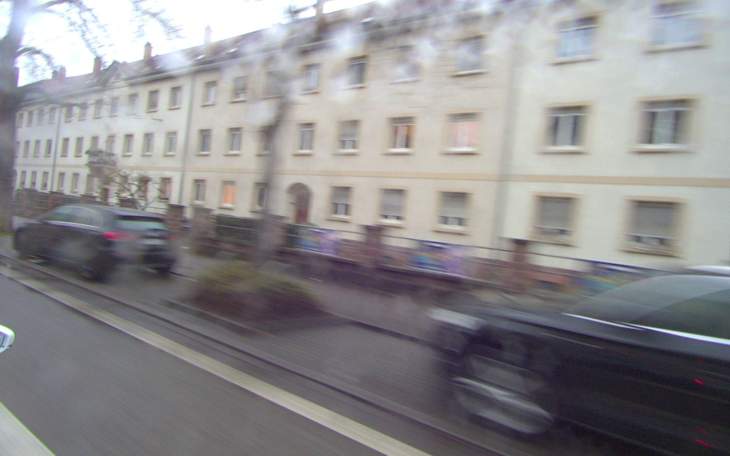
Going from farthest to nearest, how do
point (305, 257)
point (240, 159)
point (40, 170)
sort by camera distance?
point (40, 170)
point (240, 159)
point (305, 257)

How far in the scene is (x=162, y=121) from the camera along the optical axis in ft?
84.1

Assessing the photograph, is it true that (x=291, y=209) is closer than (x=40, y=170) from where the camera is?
Yes

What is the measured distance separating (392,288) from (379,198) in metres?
7.87

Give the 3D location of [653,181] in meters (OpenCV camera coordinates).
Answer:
(8.78, -1.67, 11.50)

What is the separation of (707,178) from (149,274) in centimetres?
1532

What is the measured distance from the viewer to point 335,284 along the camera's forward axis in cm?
993

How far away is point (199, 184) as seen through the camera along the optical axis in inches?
922

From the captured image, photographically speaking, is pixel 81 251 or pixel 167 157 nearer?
pixel 81 251

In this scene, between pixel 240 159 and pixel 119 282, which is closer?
pixel 119 282

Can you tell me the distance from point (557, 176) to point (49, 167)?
4232cm

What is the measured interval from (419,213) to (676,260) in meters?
8.38

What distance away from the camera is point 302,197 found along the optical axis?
19.9 m

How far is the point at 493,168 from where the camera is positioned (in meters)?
14.0

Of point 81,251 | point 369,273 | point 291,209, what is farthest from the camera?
point 291,209

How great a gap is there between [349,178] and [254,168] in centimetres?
642

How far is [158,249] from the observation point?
8008 mm

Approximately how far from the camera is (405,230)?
15.7m

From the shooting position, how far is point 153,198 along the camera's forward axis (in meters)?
25.7

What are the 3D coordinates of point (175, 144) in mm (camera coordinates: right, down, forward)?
(-12560, -5948, 24635)

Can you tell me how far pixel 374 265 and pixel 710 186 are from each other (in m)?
9.99

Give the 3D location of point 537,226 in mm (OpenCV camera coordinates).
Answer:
(6036, -404, 13269)

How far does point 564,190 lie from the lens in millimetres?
12742
